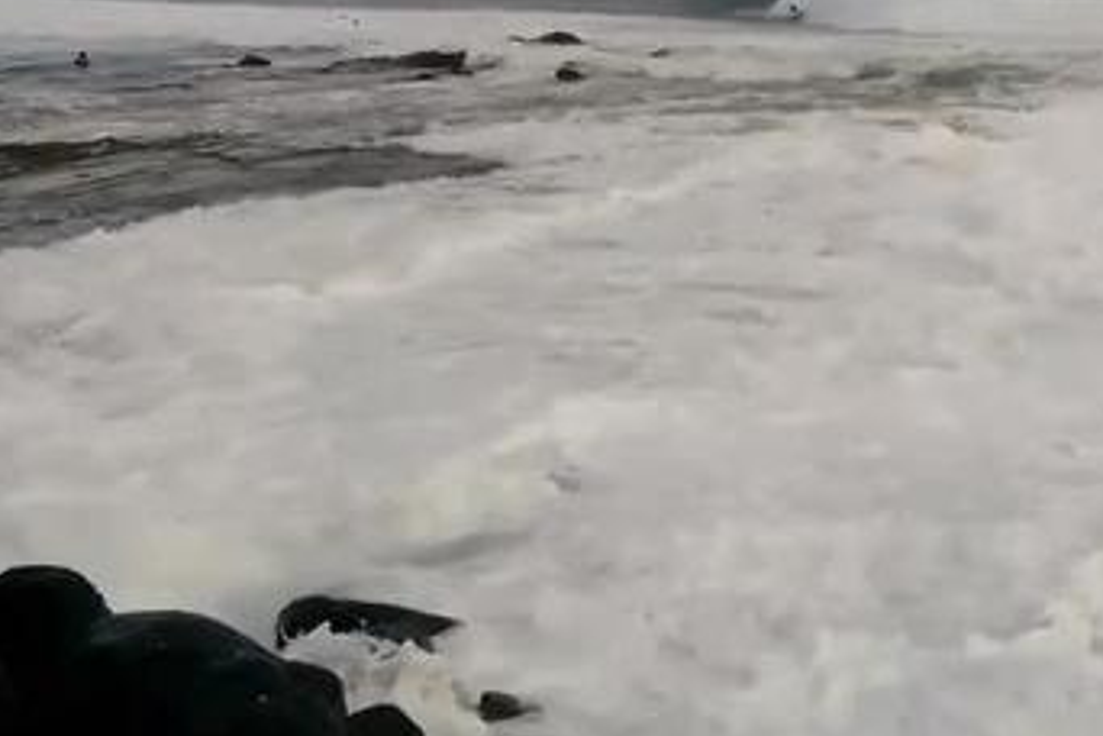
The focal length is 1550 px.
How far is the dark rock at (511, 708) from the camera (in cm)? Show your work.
Opposite edges: (475, 703), (539, 709)
Actual size ~ 19.8 cm
Apparent size = sqrt((539 - 475)**2 + (709 - 703)**2) = 64 px
Depth = focal length * actual size / apparent size = 1550 * 19.8 / 64 = 479.5 cm
